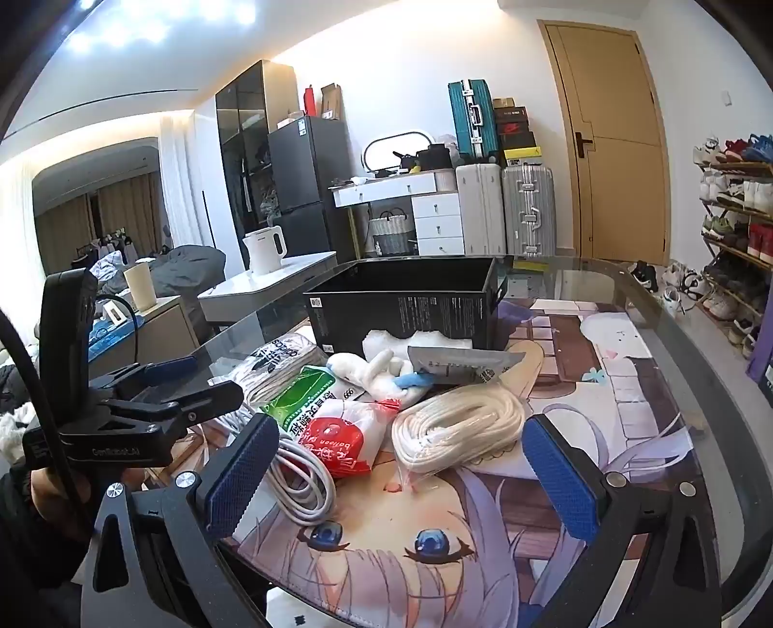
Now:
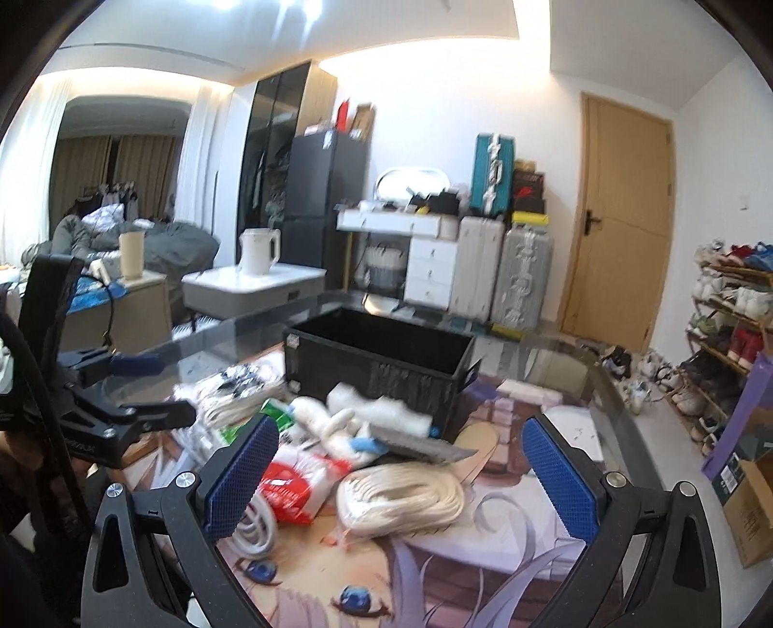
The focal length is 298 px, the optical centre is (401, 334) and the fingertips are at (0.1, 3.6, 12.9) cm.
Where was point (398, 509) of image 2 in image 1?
[457, 434]
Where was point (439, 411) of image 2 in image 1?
[477, 331]
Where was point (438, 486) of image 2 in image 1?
[494, 404]
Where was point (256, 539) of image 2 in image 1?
[314, 502]
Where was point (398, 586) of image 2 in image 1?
[475, 520]
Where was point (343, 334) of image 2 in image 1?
[363, 283]
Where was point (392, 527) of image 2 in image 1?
[455, 456]
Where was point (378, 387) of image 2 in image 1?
[410, 323]
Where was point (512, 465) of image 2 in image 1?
[564, 374]
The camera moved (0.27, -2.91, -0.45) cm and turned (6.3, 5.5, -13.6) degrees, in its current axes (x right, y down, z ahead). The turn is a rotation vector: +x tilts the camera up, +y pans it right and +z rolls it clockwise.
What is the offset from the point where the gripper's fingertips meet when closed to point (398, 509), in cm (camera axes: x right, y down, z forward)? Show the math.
In image 1: (457, 434)
Lens distortion: too large to triangulate
Depth ≈ 16.2 cm
Right of the camera ≈ -0.1 cm
Down from the camera ≈ 10.8 cm
From the fingertips = (right, down, depth) - fingertips = (-0.1, 10.8, 16.2) - (0.1, 3.6, 12.9) = (-0.2, 7.2, 3.3) cm
Would closing now pinch that exact spot? no
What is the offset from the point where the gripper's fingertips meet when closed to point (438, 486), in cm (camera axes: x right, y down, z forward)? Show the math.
In image 1: (494, 404)
Lens distortion: too large to triangulate
Depth ≈ 18.1 cm
Right of the camera ≈ 2.5 cm
Down from the camera ≈ 10.2 cm
From the fingertips = (right, down, depth) - fingertips = (2.5, 10.2, 18.1) - (0.1, 3.6, 12.9) = (2.4, 6.6, 5.2) cm
Would closing now pinch that exact spot? no
